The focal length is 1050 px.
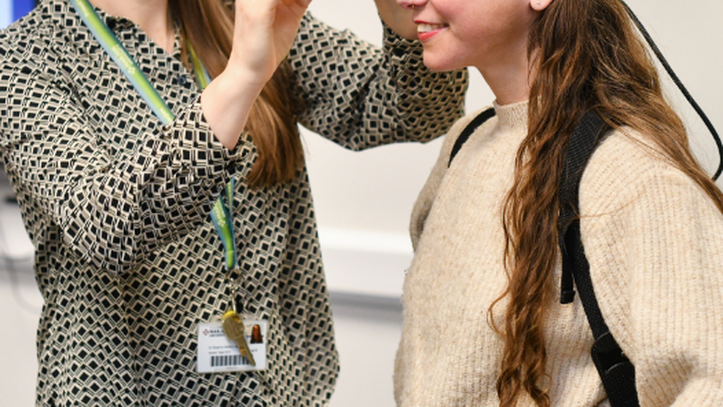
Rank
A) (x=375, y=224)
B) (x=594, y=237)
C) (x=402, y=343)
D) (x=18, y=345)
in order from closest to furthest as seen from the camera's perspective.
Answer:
(x=594, y=237), (x=402, y=343), (x=375, y=224), (x=18, y=345)

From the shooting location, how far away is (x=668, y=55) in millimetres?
2396

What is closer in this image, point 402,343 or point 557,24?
point 557,24

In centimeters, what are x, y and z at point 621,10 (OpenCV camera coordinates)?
(31, -23, 121)

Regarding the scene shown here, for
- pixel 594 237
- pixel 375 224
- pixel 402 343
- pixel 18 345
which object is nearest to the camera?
pixel 594 237

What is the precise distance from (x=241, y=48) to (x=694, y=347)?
0.58 meters

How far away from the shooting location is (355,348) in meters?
2.99

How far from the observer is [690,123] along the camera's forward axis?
7.63 ft

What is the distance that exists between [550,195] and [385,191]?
182cm

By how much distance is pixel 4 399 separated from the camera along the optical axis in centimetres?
356

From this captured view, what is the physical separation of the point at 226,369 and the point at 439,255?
1.19 feet

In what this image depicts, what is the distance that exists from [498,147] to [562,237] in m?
0.21

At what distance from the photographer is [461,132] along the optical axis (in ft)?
4.74

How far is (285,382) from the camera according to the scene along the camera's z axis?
5.05 feet

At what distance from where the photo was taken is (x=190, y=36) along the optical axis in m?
1.56

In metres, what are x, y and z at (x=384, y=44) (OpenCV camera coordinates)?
(0.03, -0.23, 1.51)

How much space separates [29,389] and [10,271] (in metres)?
0.39

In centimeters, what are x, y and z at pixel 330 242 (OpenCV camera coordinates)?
(-8, 11, 293)

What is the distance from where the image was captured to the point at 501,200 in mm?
1211

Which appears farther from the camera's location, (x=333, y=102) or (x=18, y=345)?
(x=18, y=345)

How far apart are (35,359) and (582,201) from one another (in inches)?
109

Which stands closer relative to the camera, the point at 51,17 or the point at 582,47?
the point at 582,47

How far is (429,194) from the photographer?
147cm
